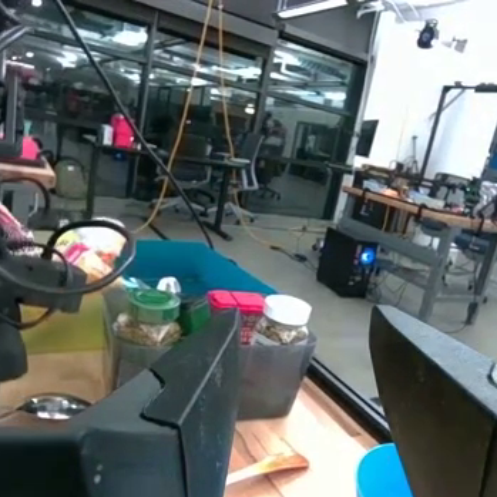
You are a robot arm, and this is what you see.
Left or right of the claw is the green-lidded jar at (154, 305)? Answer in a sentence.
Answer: With the gripper as reference, the green-lidded jar at (154, 305) sits to the left.
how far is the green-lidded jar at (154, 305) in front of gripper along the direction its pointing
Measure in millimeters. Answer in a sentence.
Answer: Moving straight along its axis, the tool tip reaches the level of the green-lidded jar at (154, 305) after 247 millimeters.
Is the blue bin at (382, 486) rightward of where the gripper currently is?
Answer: Yep.
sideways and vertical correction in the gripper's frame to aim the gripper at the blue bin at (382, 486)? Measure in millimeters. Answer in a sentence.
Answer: Move the gripper 72 millimeters to the right and 230 millimeters down.
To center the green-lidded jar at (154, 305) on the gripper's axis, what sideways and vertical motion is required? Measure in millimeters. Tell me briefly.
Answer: It's 108 millimeters to the left and 120 millimeters down.
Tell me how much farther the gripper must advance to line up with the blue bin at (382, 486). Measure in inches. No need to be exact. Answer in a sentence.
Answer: The gripper's remaining advance to be level with the blue bin at (382, 486) is 7 inches.
